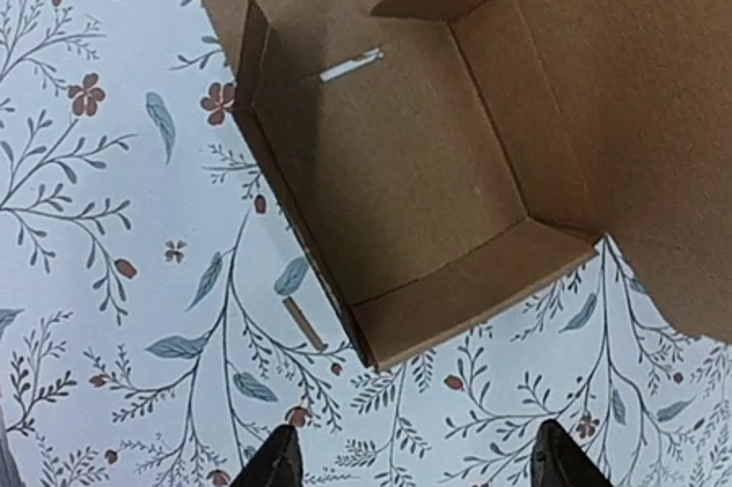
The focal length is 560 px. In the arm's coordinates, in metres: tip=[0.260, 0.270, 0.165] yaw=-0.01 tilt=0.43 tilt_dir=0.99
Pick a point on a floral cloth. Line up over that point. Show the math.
Floral cloth: at (141, 259)
Going straight down, the gripper lands at: (328, 256)
Offset right in the picture ≈ -0.087 m
Offset up in the picture ≈ 0.002 m
Picture right, in the arm's axes = (cos(yaw), sin(yaw)) = (cos(-0.01), sin(-0.01)) = (1.000, -0.010)
Picture up, in the arm's axes = (-sin(yaw), cos(yaw)) = (0.010, 1.000)
Move = offset right × picture right + offset up × picture up = -0.087 × (1.000, -0.010) + 0.002 × (0.010, 1.000) = (-0.087, 0.003) m
New position = tip + move = (0.260, 0.270) + (-0.087, 0.003) = (0.173, 0.273) m
Distance to move = √((-0.087)² + 0.003²) = 0.087 m
Lined up before moving (within 0.02 m)? 0.087 ≥ 0.02, so no
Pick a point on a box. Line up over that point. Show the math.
Box: at (692, 83)
Going straight down, the gripper lands at: (328, 256)
Offset right in the picture ≈ 0.085 m
Offset up in the picture ≈ 0.070 m
Picture right, in the arm's axes = (cos(yaw), sin(yaw)) = (cos(-0.01), sin(-0.01)) = (1.000, -0.010)
Picture up, in the arm's axes = (-sin(yaw), cos(yaw)) = (0.010, 1.000)
Move = offset right × picture right + offset up × picture up = 0.085 × (1.000, -0.010) + 0.070 × (0.010, 1.000) = (0.086, 0.069) m
New position = tip + move = (0.260, 0.270) + (0.086, 0.069) = (0.346, 0.339) m
Distance to move = √(0.086² + 0.069²) = 0.110 m
Lined up before moving (within 0.02 m)? 0.110 ≥ 0.02, so no
